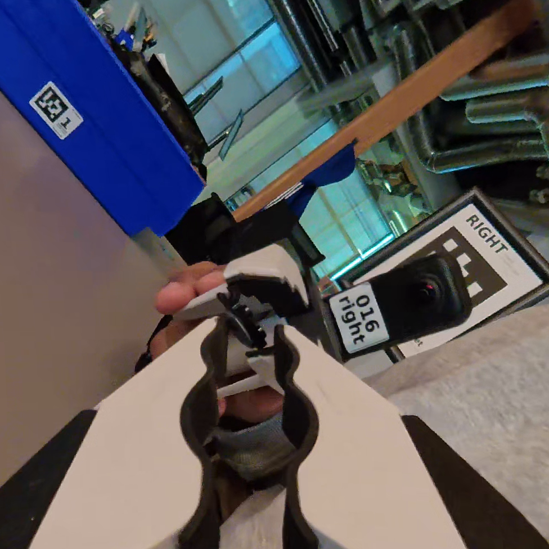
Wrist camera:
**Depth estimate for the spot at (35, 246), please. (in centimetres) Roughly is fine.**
29 cm

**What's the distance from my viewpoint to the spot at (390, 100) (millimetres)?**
3031 mm

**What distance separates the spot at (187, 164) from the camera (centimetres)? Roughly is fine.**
50 cm

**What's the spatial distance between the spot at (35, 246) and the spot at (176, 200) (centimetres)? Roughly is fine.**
24 cm

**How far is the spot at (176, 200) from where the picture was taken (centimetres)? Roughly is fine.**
52 cm

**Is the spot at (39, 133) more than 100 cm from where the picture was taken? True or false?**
false

